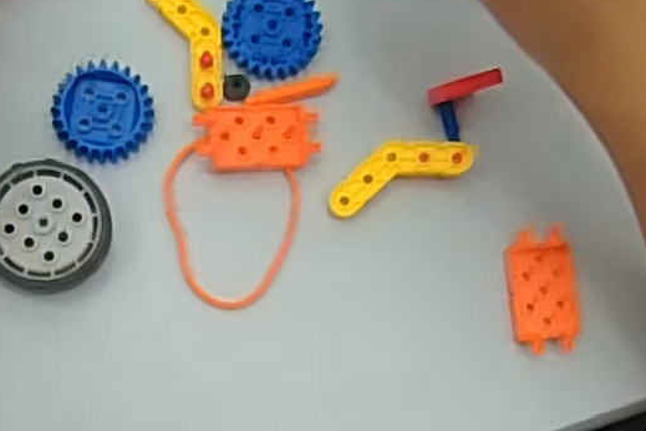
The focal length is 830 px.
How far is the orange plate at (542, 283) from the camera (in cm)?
33.6
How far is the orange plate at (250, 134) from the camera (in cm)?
33.0
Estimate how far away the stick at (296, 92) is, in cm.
33.5
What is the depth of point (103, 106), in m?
0.326
